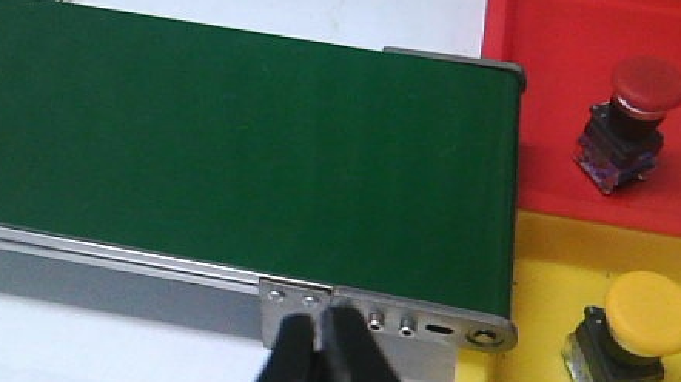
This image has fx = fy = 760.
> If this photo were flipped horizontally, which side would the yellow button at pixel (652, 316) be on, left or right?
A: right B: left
B
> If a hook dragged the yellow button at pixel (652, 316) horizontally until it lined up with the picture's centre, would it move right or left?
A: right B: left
B
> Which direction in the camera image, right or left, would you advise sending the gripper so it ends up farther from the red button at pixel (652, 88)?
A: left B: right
A
